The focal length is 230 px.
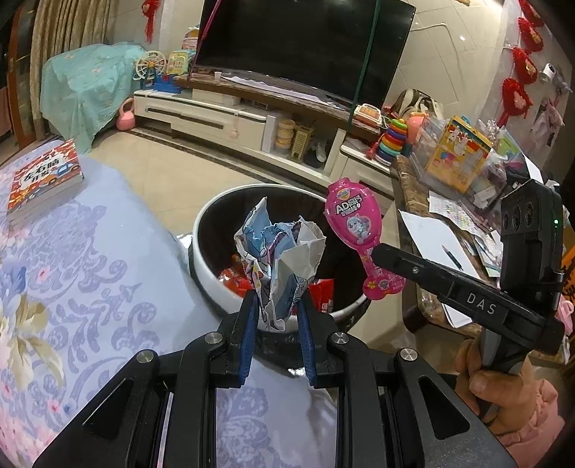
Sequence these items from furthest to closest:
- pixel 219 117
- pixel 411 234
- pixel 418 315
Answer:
pixel 219 117, pixel 411 234, pixel 418 315

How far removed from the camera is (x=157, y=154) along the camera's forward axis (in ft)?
3.988

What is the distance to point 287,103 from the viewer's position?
1.019 m

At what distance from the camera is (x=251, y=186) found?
290 millimetres

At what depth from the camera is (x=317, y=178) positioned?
45.82 inches

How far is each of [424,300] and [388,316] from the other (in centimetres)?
17.9

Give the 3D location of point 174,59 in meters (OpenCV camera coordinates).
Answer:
(-0.778, -1.254, 1.126)

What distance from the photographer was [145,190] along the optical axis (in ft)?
3.245

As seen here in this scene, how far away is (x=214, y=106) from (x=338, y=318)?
4.292 feet

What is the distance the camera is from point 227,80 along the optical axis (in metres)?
1.092

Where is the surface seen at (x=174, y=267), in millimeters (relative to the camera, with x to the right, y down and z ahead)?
(-110, 32, 203)

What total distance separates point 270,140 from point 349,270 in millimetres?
1050

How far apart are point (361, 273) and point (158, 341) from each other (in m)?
0.216

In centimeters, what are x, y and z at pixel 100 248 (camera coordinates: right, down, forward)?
(-20.7, 1.5, 19.2)

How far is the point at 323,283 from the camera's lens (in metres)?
0.271

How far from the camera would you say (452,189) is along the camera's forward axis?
58.3cm

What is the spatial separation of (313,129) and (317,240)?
1213 mm

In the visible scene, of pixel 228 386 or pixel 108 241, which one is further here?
pixel 108 241

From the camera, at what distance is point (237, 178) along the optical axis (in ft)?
3.907

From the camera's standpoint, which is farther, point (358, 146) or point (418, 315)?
point (358, 146)

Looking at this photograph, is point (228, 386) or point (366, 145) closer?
point (228, 386)

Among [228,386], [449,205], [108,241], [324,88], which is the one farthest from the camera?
[324,88]

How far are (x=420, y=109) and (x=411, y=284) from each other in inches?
41.65
